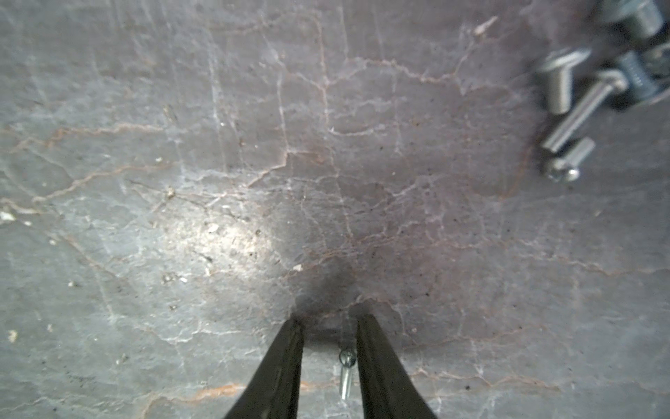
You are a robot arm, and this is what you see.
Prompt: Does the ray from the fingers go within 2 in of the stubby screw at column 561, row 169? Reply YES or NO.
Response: NO.

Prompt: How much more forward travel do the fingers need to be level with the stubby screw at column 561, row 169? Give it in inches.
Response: About 0.4 in.

